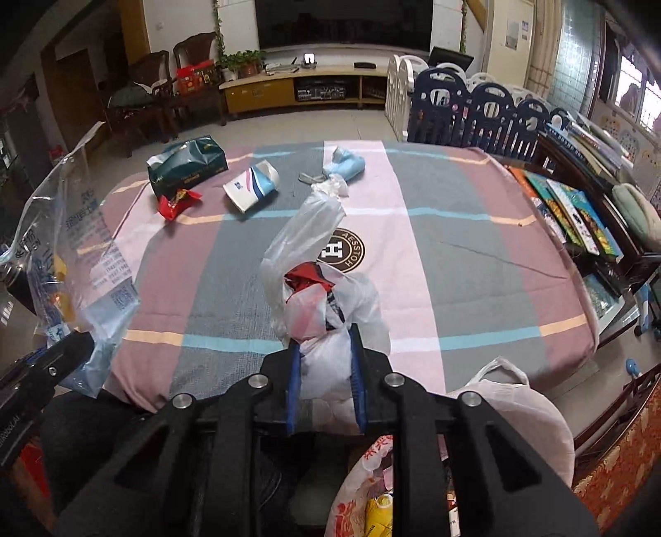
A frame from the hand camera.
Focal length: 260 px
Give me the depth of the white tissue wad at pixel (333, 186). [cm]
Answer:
37.0
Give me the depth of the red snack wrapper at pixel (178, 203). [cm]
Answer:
36.3
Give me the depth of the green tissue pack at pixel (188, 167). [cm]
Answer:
40.2
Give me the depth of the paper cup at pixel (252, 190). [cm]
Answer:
37.3
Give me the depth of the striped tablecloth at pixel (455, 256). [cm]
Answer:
31.5
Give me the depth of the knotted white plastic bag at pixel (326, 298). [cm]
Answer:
10.9
